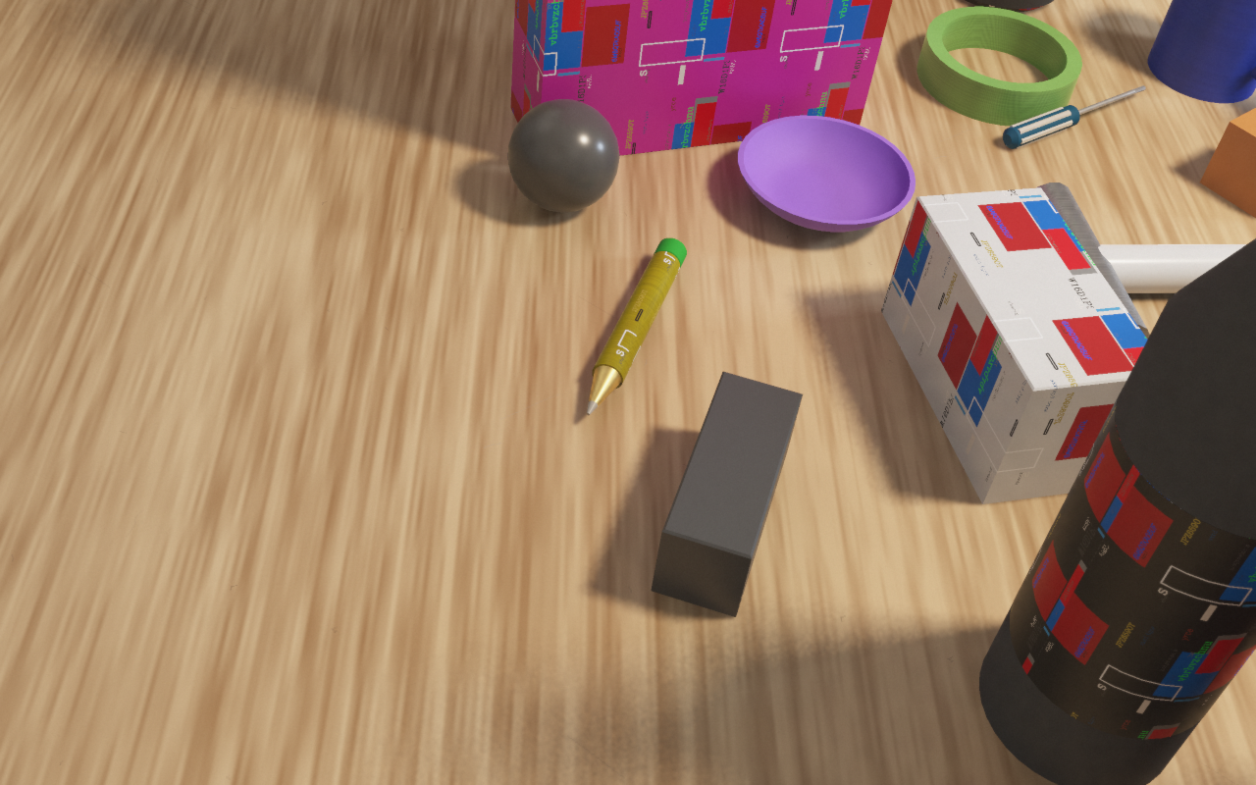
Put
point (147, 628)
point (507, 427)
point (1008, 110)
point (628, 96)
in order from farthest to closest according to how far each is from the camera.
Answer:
point (1008, 110) → point (628, 96) → point (507, 427) → point (147, 628)

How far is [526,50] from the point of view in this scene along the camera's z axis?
71.3 centimetres

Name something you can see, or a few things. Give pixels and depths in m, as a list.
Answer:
- bowl (825, 173): 0.747 m
- marker (636, 321): 0.632 m

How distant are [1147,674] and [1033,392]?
13.4 cm

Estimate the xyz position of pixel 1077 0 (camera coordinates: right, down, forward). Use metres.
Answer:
(0.304, -0.265, 0.920)

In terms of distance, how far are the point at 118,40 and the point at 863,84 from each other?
423mm

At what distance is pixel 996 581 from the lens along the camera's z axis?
565 millimetres

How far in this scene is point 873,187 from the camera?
2.422 ft

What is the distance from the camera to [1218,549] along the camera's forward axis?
0.400 meters

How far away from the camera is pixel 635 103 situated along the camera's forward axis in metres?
0.723

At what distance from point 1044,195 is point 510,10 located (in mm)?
366

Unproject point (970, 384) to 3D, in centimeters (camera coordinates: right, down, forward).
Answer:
(14.9, -0.4, 59.2)

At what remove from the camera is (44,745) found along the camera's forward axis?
47.3cm

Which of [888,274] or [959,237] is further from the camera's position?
[888,274]

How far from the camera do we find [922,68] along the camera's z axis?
824mm

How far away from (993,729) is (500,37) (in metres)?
0.503

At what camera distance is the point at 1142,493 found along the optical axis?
408mm

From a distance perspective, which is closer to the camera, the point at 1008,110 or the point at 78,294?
the point at 78,294
